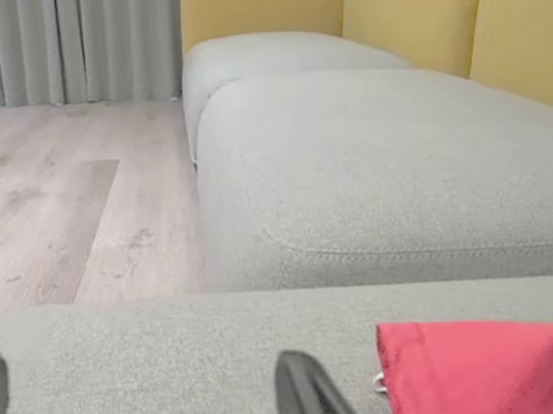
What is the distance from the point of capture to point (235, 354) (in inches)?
13.95

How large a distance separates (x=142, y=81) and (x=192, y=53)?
1.015 metres

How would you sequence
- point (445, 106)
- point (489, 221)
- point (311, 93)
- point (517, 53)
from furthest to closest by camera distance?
point (517, 53) > point (311, 93) > point (445, 106) > point (489, 221)

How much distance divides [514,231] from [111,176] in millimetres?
1673

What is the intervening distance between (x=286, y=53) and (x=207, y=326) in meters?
1.715

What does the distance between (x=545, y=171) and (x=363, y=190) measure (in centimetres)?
18.8

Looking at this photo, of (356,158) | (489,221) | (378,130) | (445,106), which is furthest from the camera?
(445,106)

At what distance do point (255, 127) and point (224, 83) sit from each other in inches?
26.68

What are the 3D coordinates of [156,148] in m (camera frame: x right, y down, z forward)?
(-0.438, -0.212, 2.519)

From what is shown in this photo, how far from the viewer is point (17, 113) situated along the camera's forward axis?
3.280 metres

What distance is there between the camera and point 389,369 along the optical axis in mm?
288

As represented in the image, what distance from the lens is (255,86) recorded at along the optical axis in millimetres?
1461

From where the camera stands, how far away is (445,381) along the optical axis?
0.889 ft

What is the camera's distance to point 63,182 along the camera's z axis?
2.106m

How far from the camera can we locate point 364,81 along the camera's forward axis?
139.7 cm

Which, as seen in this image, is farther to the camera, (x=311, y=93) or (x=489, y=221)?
(x=311, y=93)

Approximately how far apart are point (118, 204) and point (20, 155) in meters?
0.790

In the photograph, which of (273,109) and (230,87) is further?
(230,87)

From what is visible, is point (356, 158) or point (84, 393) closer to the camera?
point (84, 393)

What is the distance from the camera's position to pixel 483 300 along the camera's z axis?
0.431 metres

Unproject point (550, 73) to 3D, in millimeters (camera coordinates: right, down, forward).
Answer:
(464, -224, 1347)

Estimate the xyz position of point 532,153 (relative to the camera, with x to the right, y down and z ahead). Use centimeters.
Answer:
(27.2, -5.4, 82.8)

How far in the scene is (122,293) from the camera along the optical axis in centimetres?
132.3
